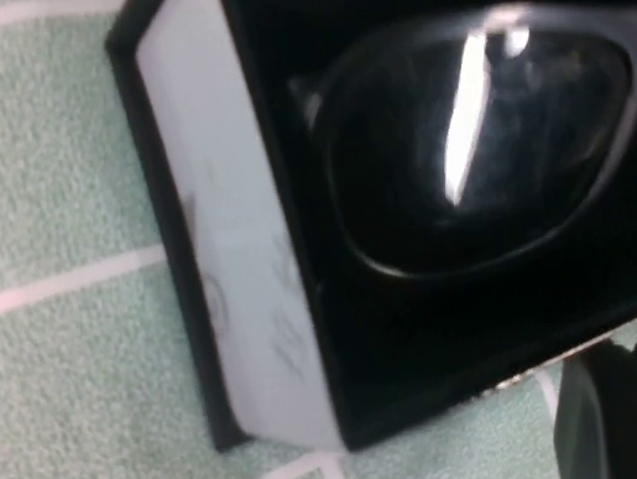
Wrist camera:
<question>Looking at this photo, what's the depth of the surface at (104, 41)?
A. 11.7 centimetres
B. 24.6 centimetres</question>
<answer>A.</answer>
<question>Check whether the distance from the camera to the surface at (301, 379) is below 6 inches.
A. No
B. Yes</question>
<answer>B.</answer>
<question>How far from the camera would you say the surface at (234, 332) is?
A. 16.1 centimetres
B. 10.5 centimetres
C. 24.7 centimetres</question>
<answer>B.</answer>
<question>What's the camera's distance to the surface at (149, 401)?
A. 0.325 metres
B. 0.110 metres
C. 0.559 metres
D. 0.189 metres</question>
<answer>B.</answer>
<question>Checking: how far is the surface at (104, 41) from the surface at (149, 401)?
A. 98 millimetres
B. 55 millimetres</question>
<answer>B.</answer>
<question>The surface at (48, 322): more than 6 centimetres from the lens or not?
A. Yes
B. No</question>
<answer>A.</answer>
